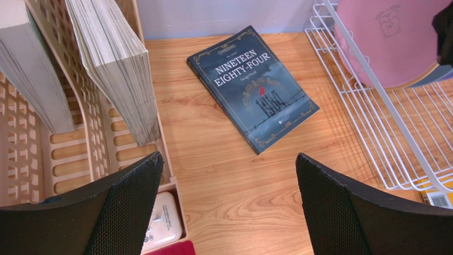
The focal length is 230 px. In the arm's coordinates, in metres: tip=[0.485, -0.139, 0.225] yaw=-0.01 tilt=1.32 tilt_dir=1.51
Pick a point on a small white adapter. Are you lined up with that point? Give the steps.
Small white adapter: at (159, 223)
Spot straight below the gripper: (202, 202)
Offset right in the image ≈ -0.051 m
Offset up in the image ≈ -0.033 m
Image right, in the arm's axes = (cos(yaw), sin(yaw)) = (cos(-0.01), sin(-0.01)) = (1.000, -0.010)
Image up, in the arm's axes = (-sin(yaw), cos(yaw)) = (0.010, 1.000)
Move = offset right · image right + offset up · image up = -0.051 · (1.000, -0.010) + (-0.033) · (0.010, 1.000) = (-0.051, -0.032) m
Goal = tip + move = (0.485, -0.139) + (-0.051, -0.032) = (0.434, -0.171) m
Distance to move = √((-0.051)² + (-0.032)²) = 0.060 m
Lined up (within 0.02 m)? 0.060 ≥ 0.02, so no
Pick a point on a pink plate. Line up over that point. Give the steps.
Pink plate: at (393, 43)
Spot straight below the gripper: (202, 202)
Offset right in the image ≈ 0.288 m
Offset up in the image ≈ 0.242 m
Image right, in the arm's axes = (cos(yaw), sin(yaw)) = (cos(-0.01), sin(-0.01)) = (1.000, -0.010)
Image up, in the arm's axes = (-sin(yaw), cos(yaw)) = (0.010, 1.000)
Move = offset right · image right + offset up · image up = 0.288 · (1.000, -0.010) + 0.242 · (0.010, 1.000) = (0.290, 0.239) m
Goal = tip + move = (0.485, -0.139) + (0.290, 0.239) = (0.775, 0.100) m
Distance to move = √(0.290² + 0.239²) = 0.376 m
Lined up before the move (within 0.02 m)? 0.376 ≥ 0.02, so no
